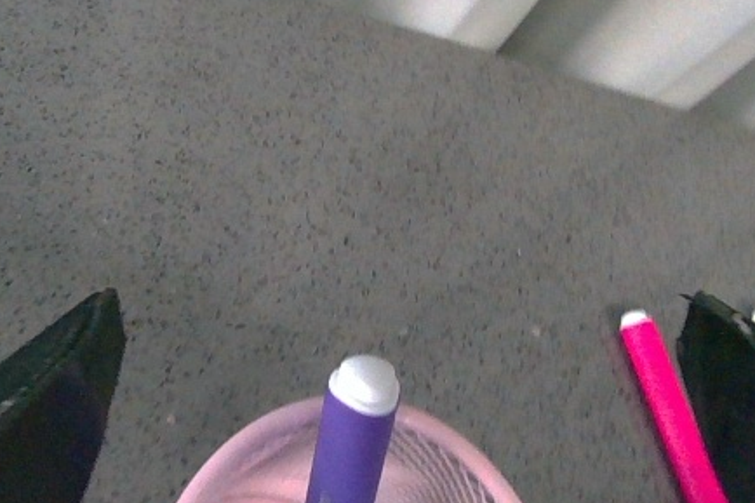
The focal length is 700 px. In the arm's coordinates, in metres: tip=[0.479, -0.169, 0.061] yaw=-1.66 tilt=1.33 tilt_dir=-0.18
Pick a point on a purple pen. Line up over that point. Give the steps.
Purple pen: at (345, 479)
Where the gripper would land: (263, 472)
Offset right in the image: about 0.015 m
Offset up in the image: about -0.003 m
Image right, in the arm's axes = (cos(yaw), sin(yaw)) = (cos(-1.66), sin(-1.66)) = (-0.089, -0.996)
Image up, in the arm's axes = (-sin(yaw), cos(yaw)) = (0.996, -0.089)
Move = offset right * image right + offset up * image up = 0.015 * (-0.089, -0.996) + (-0.003) * (0.996, -0.089) = (-0.004, -0.015) m
Goal = tip + move = (0.479, -0.169) + (-0.004, -0.015) = (0.475, -0.184) m
Distance to move = sqrt((-0.004)^2 + (-0.015)^2) = 0.016 m
Already lined up (within 0.02 m)? 0.016 < 0.02, so yes
